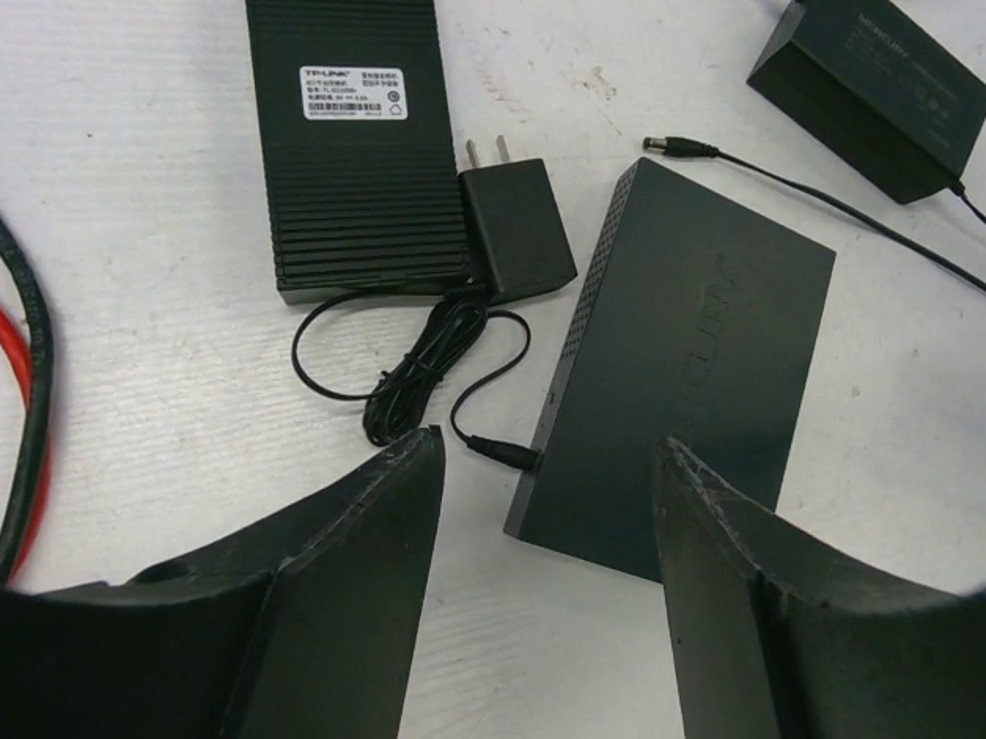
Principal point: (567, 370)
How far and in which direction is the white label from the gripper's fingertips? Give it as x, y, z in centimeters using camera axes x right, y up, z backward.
[-7.4, 11.6, -9.3]
